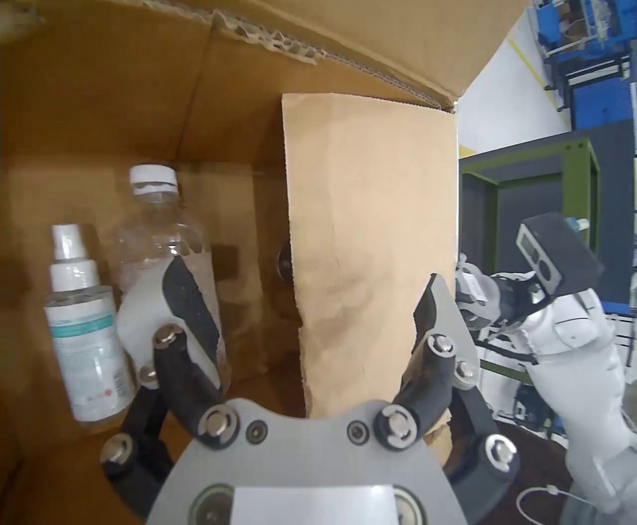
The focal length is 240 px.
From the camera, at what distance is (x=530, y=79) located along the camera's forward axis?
227.2 centimetres

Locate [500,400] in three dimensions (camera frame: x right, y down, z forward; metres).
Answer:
(1.683, 1.214, 1.991)

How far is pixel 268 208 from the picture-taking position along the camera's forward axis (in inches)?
10.15

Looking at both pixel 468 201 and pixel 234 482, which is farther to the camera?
pixel 468 201

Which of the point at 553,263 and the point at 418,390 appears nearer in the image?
the point at 418,390

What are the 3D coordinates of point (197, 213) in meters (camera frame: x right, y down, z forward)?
(-0.104, -0.048, 0.218)

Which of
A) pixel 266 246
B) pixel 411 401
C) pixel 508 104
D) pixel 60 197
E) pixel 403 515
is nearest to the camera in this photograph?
pixel 403 515

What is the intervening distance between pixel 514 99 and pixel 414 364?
3.242 metres

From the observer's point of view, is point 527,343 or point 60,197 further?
point 527,343

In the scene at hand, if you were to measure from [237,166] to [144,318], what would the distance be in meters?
0.187

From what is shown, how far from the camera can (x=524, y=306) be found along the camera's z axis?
9.75 inches

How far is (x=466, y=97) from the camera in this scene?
1.673m

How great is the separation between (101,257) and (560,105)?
15.072ft

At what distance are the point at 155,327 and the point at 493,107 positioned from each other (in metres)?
2.792

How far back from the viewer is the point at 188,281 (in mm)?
109

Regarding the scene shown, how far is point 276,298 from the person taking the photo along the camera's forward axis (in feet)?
0.887

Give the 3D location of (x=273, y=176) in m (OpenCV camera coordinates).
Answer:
(-0.040, -0.096, 0.257)

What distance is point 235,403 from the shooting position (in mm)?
62

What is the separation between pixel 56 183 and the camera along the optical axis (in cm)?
15.6

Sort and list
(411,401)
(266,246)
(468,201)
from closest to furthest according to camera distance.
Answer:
(411,401)
(266,246)
(468,201)

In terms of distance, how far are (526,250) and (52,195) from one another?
1.265 feet

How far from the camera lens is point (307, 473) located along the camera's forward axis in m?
0.048

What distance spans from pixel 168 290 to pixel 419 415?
3.79 inches
